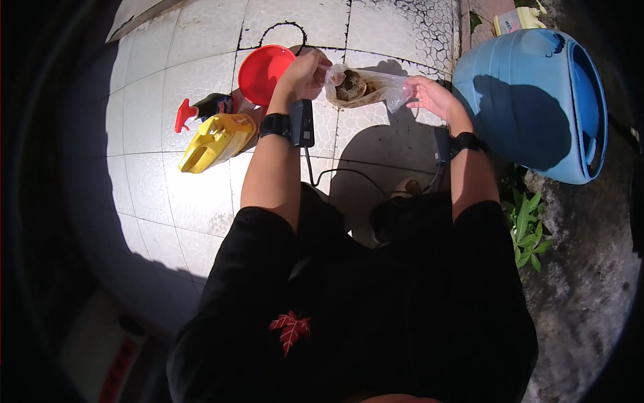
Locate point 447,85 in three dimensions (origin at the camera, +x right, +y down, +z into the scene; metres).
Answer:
(0.421, -0.440, 0.573)

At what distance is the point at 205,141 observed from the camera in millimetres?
439

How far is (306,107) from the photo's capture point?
27.0 centimetres

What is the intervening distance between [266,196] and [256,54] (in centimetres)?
51.1

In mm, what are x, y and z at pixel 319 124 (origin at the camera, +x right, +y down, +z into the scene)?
(-42, -275, 658)

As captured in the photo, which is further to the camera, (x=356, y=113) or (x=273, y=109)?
(x=356, y=113)

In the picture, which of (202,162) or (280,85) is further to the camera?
(202,162)

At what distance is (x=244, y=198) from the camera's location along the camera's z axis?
0.283 metres

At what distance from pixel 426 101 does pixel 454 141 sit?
14.4 cm

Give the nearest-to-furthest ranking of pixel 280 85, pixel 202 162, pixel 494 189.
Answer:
pixel 494 189
pixel 280 85
pixel 202 162

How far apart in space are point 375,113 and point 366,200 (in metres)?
0.314

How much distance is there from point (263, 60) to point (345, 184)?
52.3 centimetres

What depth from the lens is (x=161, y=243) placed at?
2.920 feet

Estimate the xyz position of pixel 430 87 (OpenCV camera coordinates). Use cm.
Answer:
(19.3, -23.4, 32.3)

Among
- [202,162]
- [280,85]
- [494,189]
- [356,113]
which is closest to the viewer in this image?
[494,189]

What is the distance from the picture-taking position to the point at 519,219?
0.364 m

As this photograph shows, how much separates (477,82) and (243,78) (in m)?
0.662

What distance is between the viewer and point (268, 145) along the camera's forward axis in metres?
0.284

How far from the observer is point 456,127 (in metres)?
0.322

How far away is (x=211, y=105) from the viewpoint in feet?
1.579

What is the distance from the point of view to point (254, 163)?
0.940 feet

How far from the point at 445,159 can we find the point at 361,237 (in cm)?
55.4
